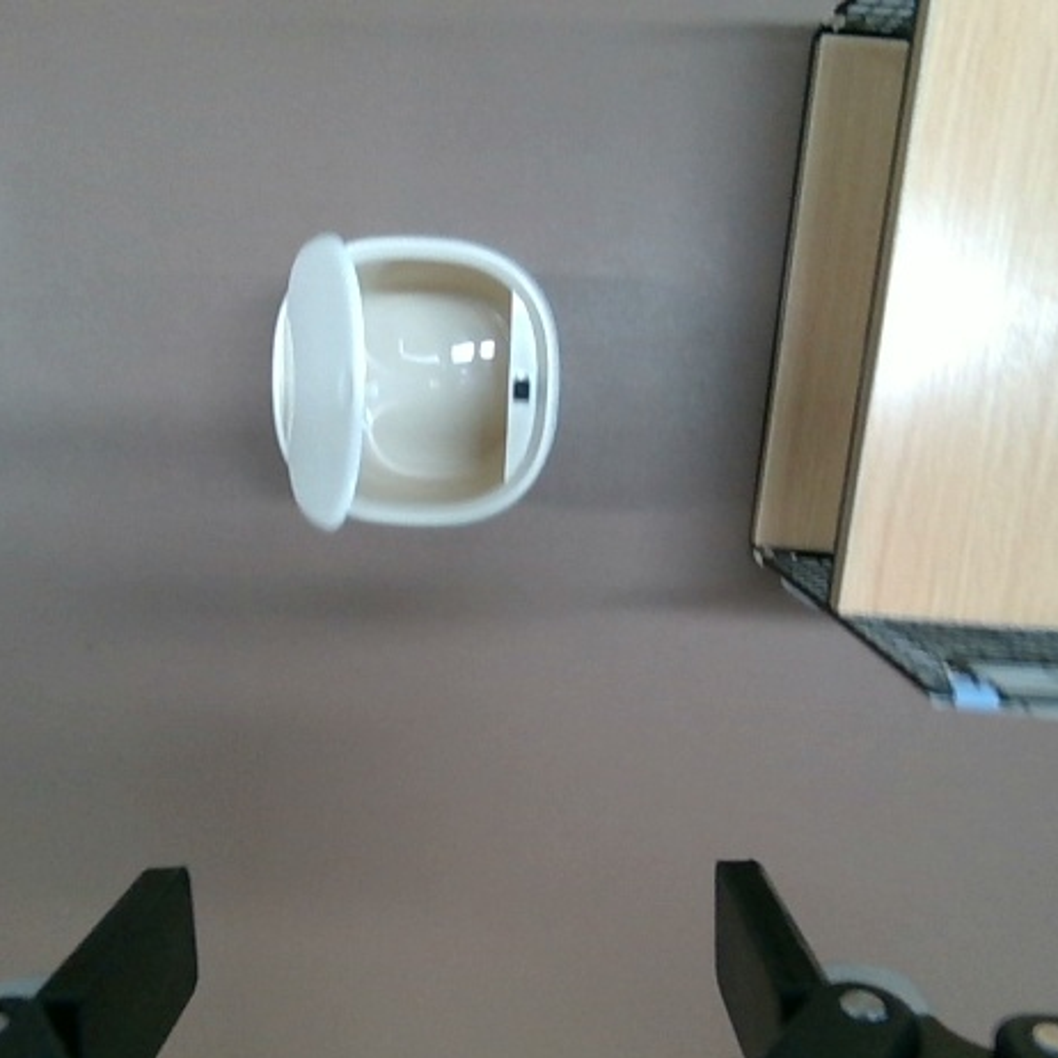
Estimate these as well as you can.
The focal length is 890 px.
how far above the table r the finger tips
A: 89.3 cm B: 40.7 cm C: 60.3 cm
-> B
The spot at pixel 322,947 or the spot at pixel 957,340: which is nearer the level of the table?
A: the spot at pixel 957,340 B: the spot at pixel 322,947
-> B
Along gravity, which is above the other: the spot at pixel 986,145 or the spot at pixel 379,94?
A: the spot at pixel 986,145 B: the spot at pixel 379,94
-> A
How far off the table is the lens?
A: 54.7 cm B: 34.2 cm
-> A
